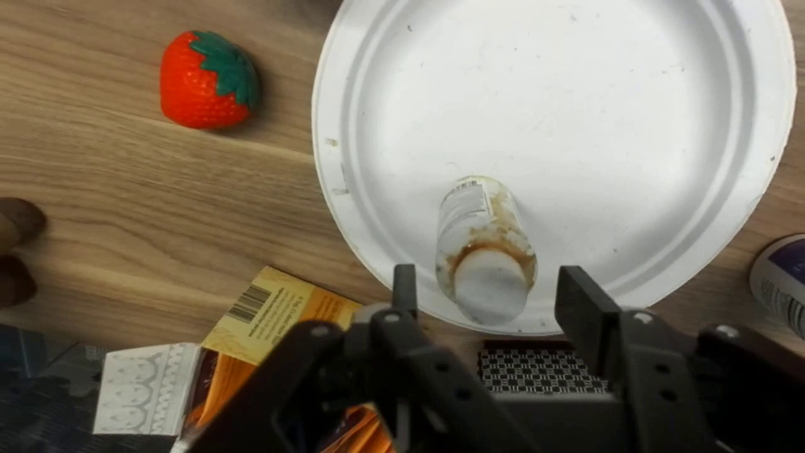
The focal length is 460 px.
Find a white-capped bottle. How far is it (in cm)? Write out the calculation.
Position in the image: (485, 252)
Opposite edges: (437, 247), (533, 253)
Size in pixels = √((533 − 437)² + (253 − 247)²) = 96 px
Real size ≈ 3.9 cm
Distance from the camera = focal length × real size / size in pixels = 460 × 3.9 / 96 = 18.7 cm
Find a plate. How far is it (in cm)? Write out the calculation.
Position in the image: (610, 102)
Opposite edges: (317, 167), (775, 167)
Size in pixels = 775 − 317 = 458 px
Real size ≈ 21.7 cm
Distance from the camera = focal length × real size / size in pixels = 460 × 21.7 / 458 = 21.8 cm
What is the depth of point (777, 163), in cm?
21.2
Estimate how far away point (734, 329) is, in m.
0.12
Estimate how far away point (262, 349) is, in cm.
22.3
